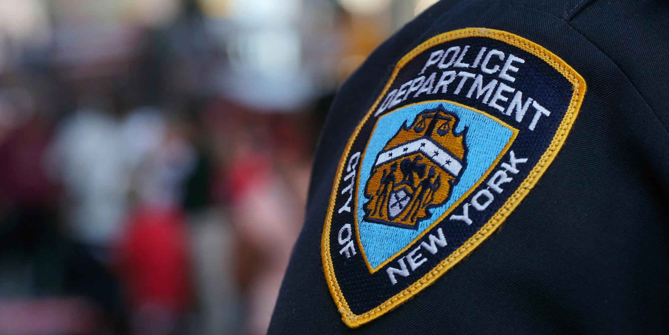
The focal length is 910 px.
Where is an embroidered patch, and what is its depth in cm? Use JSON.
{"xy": [442, 162], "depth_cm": 35.8}
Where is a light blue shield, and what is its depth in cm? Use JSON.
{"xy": [475, 158], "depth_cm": 35.4}
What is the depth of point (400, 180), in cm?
36.5
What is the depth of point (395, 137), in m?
0.378
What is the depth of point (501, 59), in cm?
37.0
